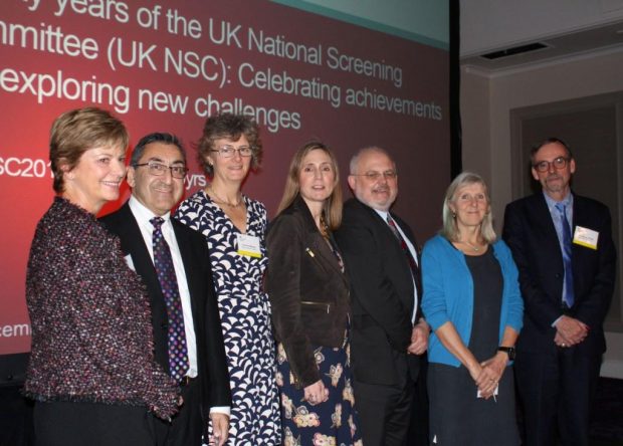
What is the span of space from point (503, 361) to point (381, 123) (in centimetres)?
228

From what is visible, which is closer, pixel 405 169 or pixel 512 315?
pixel 512 315

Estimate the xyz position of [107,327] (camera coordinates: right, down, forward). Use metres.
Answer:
(-0.53, 0.27, 1.66)

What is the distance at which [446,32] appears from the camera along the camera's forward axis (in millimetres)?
5461

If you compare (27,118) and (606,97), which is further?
(606,97)

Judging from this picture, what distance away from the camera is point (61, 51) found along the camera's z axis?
3.13 metres

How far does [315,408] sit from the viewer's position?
8.86 ft

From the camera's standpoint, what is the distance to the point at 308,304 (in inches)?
108

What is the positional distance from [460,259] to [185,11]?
2050mm

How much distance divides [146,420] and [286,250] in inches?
41.9

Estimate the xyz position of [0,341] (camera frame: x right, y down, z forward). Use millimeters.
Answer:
(-1417, 538, 2941)

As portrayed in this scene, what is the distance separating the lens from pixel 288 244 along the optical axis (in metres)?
2.72

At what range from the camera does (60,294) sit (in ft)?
5.38

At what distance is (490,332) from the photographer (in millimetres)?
3123

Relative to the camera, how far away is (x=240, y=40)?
391 cm

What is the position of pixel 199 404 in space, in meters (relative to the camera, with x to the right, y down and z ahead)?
(-0.39, 0.63, 2.22)

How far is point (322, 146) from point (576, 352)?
1.79 m

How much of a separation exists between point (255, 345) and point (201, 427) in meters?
0.50

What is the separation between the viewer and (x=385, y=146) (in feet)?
15.9

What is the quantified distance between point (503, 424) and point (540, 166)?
4.79 feet

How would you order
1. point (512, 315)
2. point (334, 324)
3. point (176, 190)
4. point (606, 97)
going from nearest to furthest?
point (176, 190) → point (334, 324) → point (512, 315) → point (606, 97)

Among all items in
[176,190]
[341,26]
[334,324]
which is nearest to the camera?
[176,190]

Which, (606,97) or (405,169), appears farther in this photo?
(606,97)
